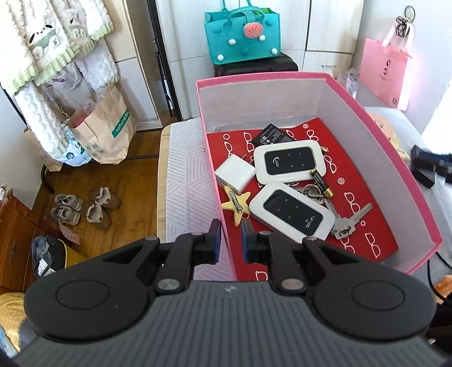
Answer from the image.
In this photo, the way the pink box at (x=366, y=118) must go, left or right, to reach the yellow star clip is left.
Carrying the AA battery to the white charger means a horizontal move to the left in the frame.
To get to the spot where the black battery pack at (x=273, y=135) is, the AA battery at (x=322, y=183) should go, by the camera's axes, 5 cm to the left, 7 cm up and 6 cm forward.
For the black battery pack versus the yellow star clip in the camera frame, the vertical direction is up.
